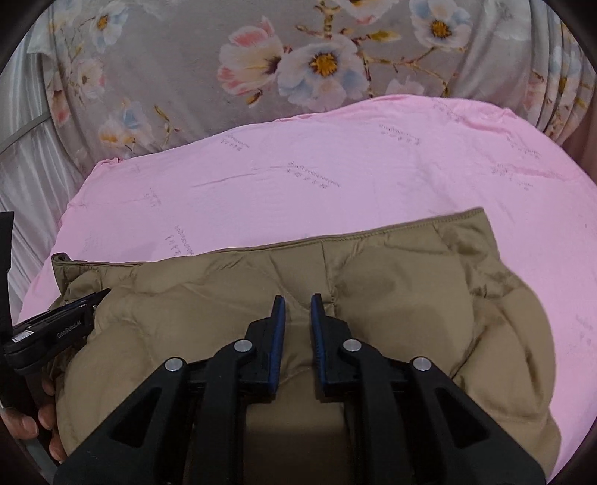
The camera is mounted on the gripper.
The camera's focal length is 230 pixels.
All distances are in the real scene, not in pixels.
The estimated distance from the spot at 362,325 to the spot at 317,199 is 0.213 metres.
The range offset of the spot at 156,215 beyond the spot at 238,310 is 0.247 metres.
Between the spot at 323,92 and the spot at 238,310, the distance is 0.551 metres.
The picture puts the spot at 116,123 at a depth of 0.506 metres.
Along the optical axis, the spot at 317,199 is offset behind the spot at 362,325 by 0.188 metres.
